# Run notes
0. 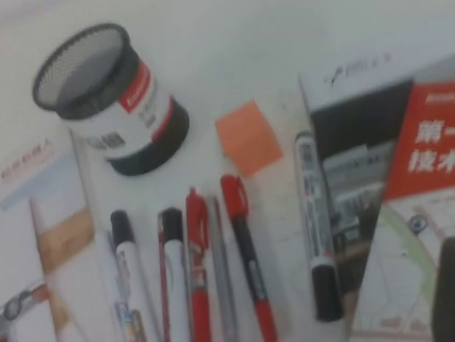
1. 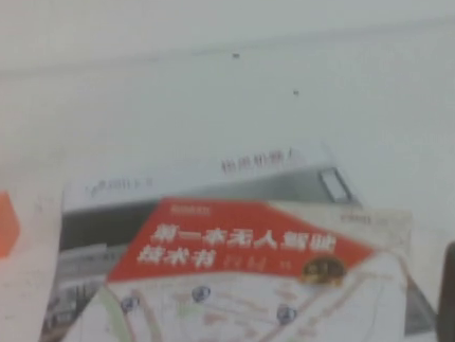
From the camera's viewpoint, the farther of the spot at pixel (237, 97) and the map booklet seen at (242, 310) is the spot at pixel (237, 97).
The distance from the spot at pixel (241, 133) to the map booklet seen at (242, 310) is 0.263 m.
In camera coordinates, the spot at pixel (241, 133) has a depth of 0.589 m.
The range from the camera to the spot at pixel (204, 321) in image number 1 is 0.347 m.
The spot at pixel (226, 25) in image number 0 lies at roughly 0.650 m from the camera.
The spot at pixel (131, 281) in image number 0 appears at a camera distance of 0.467 m.
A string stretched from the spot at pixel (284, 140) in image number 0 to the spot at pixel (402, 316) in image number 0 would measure 0.197 m.
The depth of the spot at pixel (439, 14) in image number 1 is 0.788 m.
